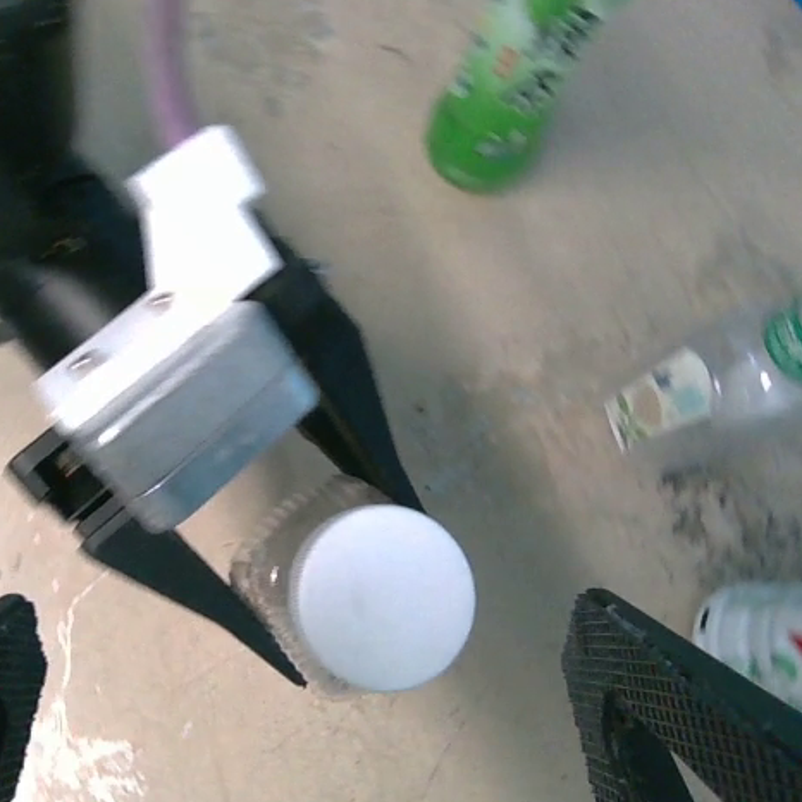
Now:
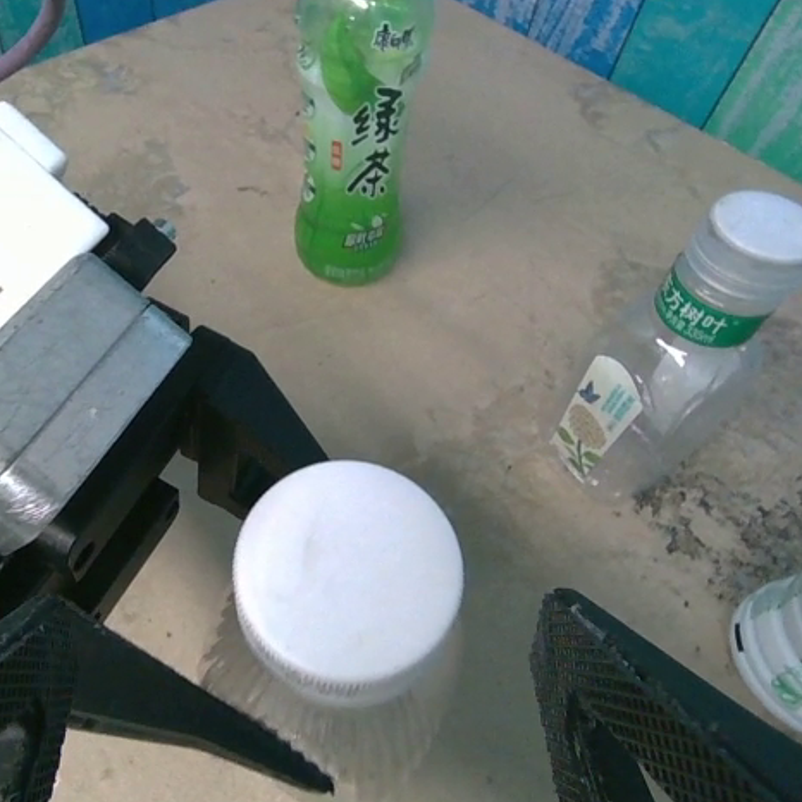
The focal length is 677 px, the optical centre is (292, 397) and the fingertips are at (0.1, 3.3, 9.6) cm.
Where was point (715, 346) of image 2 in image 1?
[801, 381]
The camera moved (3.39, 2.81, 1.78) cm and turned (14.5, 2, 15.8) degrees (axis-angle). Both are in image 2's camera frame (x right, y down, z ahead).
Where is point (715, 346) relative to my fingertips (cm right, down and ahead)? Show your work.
Same point in image 1: (801, 381)
Lens distortion: small
Without the rotation = (801, 381) rotated by (-14.5, -2, -15.8) degrees = (766, 417)
Parallax in y = 417 − 346 = 71 px
Pixels from centre = 417 − 397 = 20 px
Depth = (focal length × move down − pixels from centre × move ahead) ÷ parallax = (677 × 2.81 − 20 × 1.78) ÷ 71 = (1902.37 − 35.6) ÷ 71 = 1866.77 ÷ 71 = 26.3 cm
Right of the camera = (x − centre x) × depth ÷ focal length = (715 − 292) × 26.3 ÷ 677 = 16.4 cm
Down from the camera = (y − centre y) × depth ÷ focal length = (346 − 397) × 26.3 ÷ 677 = -2.0 cm
Offset = (right, down, depth) − fingertips = (16.4, -2.0, 26.3) − (0.1, 3.3, 9.6) = (16.3, -5.3, 16.7) cm
Between the fingers? no
